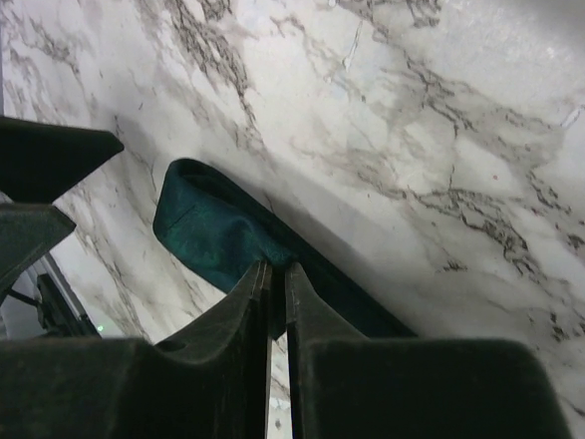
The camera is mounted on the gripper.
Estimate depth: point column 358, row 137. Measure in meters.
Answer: Maybe 0.148 m.
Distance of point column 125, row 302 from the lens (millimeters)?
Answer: 321 mm, roughly.
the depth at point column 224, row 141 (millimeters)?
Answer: Depth: 199 mm.
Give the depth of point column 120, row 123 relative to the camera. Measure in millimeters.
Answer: I'd estimate 268 mm.
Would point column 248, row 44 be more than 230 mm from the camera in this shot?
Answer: No.
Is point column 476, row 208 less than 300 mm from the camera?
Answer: Yes.
